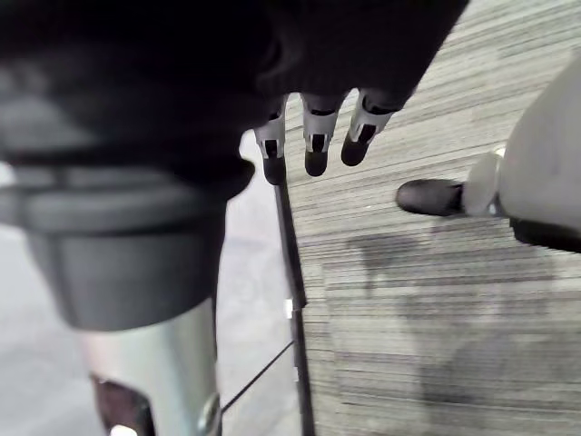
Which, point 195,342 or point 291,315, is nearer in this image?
point 195,342

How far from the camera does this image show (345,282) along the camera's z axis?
25.58 inches

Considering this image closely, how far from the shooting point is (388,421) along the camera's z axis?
0.609 metres

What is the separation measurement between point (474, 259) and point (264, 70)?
24.84 inches

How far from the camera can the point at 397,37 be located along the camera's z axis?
61 mm

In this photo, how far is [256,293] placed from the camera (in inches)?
20.29

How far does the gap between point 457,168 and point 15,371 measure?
2.309ft

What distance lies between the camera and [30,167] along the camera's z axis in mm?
58

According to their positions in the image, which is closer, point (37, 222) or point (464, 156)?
point (37, 222)

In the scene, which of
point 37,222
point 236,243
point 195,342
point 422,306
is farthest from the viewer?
point 422,306

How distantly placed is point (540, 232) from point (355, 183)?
433 millimetres

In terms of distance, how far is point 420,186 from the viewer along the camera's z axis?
55.4 cm

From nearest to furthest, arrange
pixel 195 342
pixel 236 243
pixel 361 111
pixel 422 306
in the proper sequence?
1. pixel 195 342
2. pixel 361 111
3. pixel 236 243
4. pixel 422 306

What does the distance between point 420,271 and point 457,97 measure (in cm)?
36.0

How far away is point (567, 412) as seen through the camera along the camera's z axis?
0.486 meters

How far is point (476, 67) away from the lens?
537 millimetres

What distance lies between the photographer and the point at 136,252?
2.65 inches

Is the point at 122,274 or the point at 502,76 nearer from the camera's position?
the point at 122,274

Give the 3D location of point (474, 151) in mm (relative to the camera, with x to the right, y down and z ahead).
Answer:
(380, -152, 544)

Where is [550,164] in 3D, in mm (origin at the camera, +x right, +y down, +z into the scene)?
(181, -42, 183)

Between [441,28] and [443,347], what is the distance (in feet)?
2.141

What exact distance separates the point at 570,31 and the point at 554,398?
672mm

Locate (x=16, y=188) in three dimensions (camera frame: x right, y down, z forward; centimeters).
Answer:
(-6.1, -0.9, 6.2)
